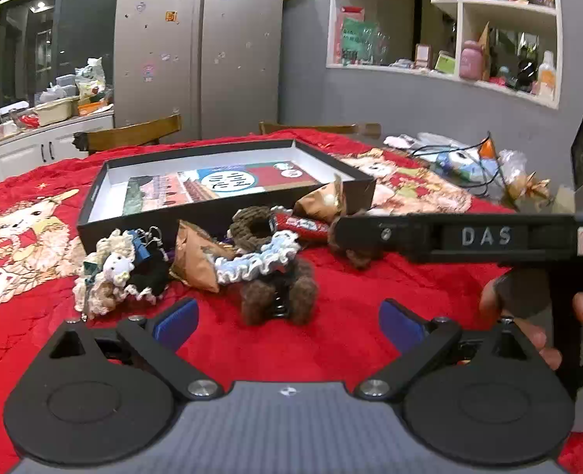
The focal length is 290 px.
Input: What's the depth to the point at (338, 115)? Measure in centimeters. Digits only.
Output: 133.2
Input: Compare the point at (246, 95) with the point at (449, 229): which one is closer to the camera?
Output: point at (449, 229)
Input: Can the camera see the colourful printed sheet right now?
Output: Yes
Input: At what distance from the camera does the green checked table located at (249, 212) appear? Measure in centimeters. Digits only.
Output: Green checked table not visible
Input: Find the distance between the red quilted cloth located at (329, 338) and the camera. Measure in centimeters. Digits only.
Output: 17.5
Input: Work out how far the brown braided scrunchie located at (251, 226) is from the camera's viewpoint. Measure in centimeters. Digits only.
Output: 25.1
